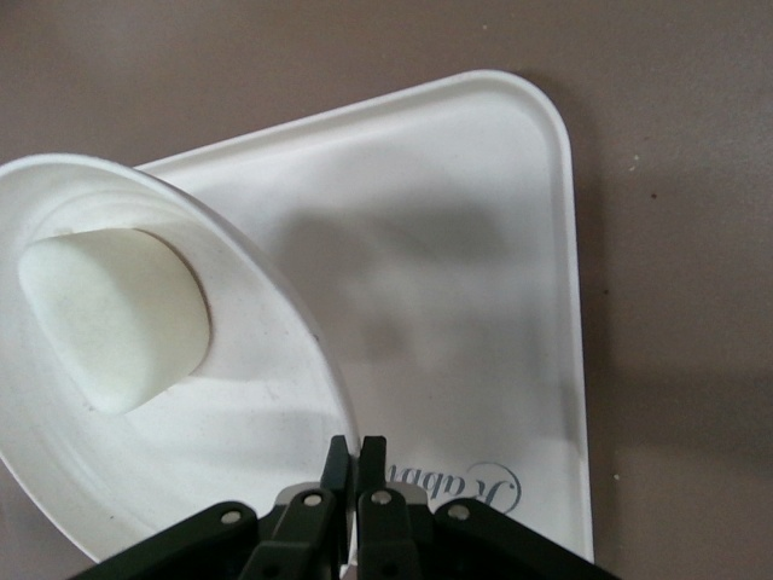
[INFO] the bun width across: 0.052 m
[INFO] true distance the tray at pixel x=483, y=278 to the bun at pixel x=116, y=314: 0.133 m
